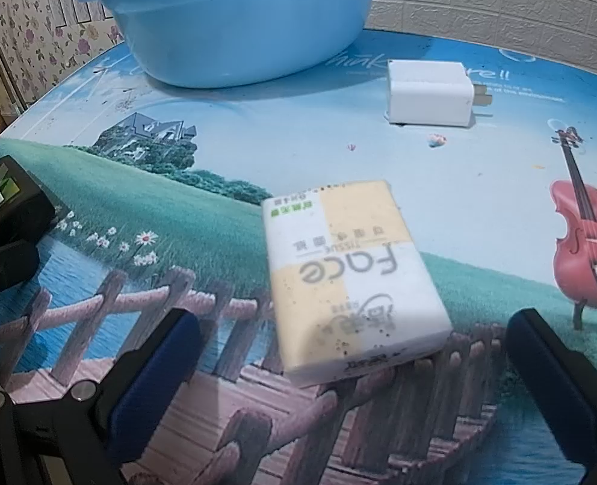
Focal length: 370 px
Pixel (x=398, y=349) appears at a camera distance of 3.6 in.
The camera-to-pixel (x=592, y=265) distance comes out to 4.6 in.
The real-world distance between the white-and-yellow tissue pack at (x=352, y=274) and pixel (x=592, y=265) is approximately 4.1 in.
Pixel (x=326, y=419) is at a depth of 4.0 in.
